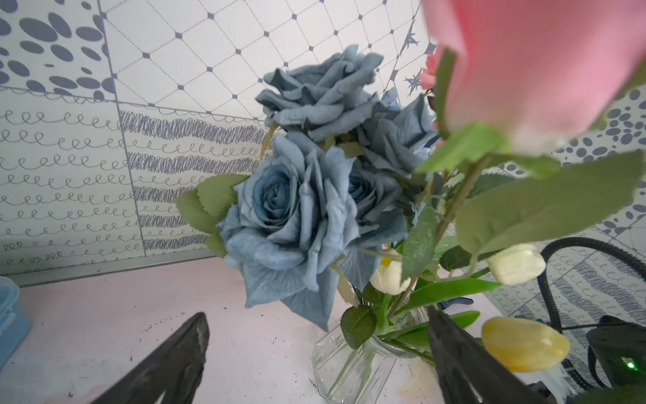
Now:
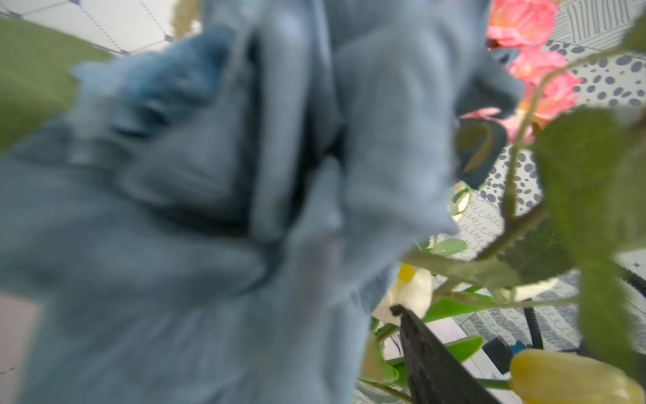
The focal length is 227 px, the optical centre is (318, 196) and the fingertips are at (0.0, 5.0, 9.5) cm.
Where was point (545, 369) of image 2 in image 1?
[500, 328]
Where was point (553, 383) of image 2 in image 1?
[503, 336]
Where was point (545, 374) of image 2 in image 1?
[500, 331]
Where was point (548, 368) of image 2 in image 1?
[502, 327]
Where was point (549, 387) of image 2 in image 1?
[501, 338]
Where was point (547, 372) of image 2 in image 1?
[501, 329]
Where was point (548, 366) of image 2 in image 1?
[502, 325]
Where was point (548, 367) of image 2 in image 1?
[502, 326]
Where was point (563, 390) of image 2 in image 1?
[508, 340]
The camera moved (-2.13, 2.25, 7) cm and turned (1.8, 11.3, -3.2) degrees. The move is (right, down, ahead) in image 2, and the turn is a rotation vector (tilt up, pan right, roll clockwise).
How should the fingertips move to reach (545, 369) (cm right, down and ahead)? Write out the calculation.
Match in image 1: (500, 328)
Lens distortion: small
Without the rotation = (500, 328) rotated by (-1.8, -11.3, 3.2) degrees = (432, 329)
Shift in x = 432 - 545 = -113 px
Pixels from centre = 432 - 318 = 114 px
Depth = (focal length · move right - pixels from centre · move ahead) / shift = (227 · (-2.13) - 114 · 7) / (-113) = (-483.51 - 798) / (-113) = -1281.51 / (-113) = 11.3 cm
Right of the camera ≈ 11.4 cm
Down from the camera ≈ 8.1 cm
From the fingertips = (right, down, depth) - fingertips = (11.4, 8.1, 11.3) - (0.0, 5.0, 9.5) = (11.4, 3.1, 1.8) cm
Would the fingertips close on that exact spot? no
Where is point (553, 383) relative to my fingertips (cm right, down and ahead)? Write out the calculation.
Match in image 1: (503, 336)
Lens distortion: small
Without the rotation = (503, 336) rotated by (-1.8, -11.3, 3.2) degrees = (434, 336)
Shift in x = 434 - 553 = -119 px
Pixels from centre = 434 - 318 = 116 px
Depth = (focal length · move right - pixels from centre · move ahead) / shift = (227 · (-2.13) - 116 · 7) / (-119) = (-483.51 - 812) / (-119) = -1295.51 / (-119) = 10.9 cm
Right of the camera ≈ 11.3 cm
Down from the camera ≈ 8.5 cm
From the fingertips = (right, down, depth) - fingertips = (11.3, 8.5, 10.9) - (0.0, 5.0, 9.5) = (11.3, 3.5, 1.4) cm
Would the fingertips close on that exact spot? no
